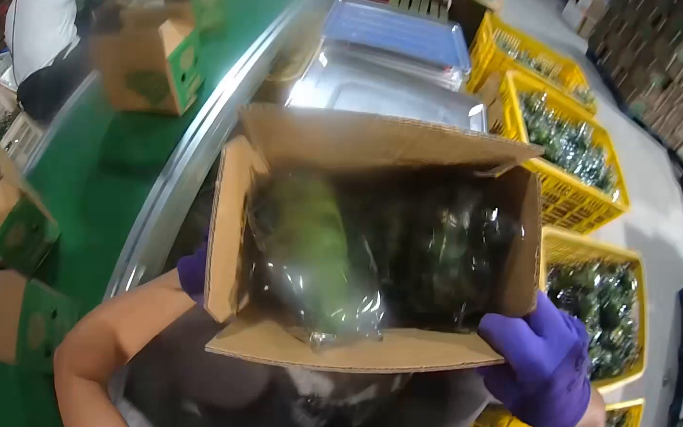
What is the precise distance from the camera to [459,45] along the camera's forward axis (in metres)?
0.579

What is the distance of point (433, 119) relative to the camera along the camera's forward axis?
1.549 feet

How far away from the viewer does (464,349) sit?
162 mm

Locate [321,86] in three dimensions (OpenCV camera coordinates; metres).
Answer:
(-0.035, -0.222, 0.485)

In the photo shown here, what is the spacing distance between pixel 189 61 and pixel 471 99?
0.547m

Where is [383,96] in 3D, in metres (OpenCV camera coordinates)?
(0.074, -0.204, 0.485)

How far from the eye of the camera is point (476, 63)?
3.469ft

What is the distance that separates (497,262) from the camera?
0.603 feet

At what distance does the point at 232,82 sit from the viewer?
0.522 metres

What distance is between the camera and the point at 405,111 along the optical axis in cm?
47.1

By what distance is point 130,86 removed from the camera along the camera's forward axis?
1.328 ft

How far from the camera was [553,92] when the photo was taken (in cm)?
84.9

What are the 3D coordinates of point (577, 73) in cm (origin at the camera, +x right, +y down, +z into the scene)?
(128.4, -73.5, 108.1)

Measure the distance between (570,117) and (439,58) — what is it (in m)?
0.821
